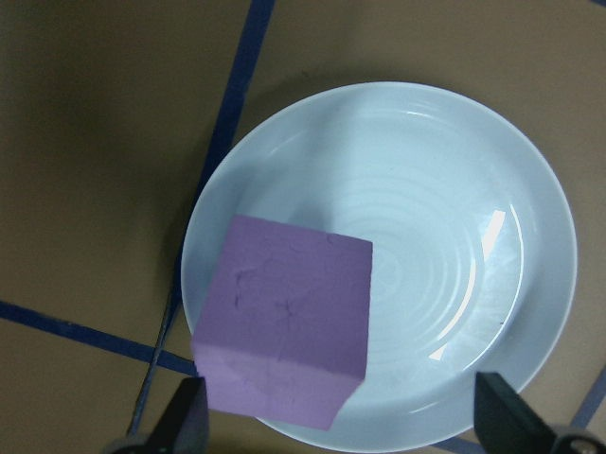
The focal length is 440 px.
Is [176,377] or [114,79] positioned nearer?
[114,79]

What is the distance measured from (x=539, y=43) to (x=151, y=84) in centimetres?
19.0

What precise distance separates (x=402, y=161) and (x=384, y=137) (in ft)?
0.05

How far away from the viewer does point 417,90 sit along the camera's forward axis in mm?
204

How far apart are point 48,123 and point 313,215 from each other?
14.1 cm

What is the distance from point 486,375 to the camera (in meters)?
0.14

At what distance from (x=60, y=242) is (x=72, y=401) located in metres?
0.10

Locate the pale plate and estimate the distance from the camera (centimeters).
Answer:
[454, 235], 23.1 centimeters

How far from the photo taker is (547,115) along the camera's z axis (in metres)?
0.22

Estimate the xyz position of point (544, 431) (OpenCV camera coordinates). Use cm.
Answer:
(6.0, 5.2, 11.0)

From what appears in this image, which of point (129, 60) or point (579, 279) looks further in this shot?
point (579, 279)

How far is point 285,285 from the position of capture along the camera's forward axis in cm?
16.6

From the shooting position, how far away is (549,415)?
0.872 ft

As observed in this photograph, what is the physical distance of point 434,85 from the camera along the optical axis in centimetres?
21.6

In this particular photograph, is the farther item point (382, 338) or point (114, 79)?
point (382, 338)

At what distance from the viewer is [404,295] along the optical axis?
9.42 inches

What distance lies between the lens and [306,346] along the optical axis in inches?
6.08

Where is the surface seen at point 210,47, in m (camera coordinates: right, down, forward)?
(-0.046, -0.086, 0.211)
